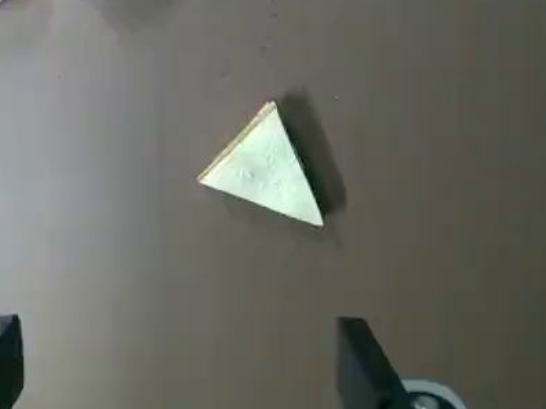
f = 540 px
[INFO] gripper approach distance the sandwich at (x=262, y=171): 17 in
[INFO] the sandwich at (x=262, y=171) lateral side relative to the gripper: right
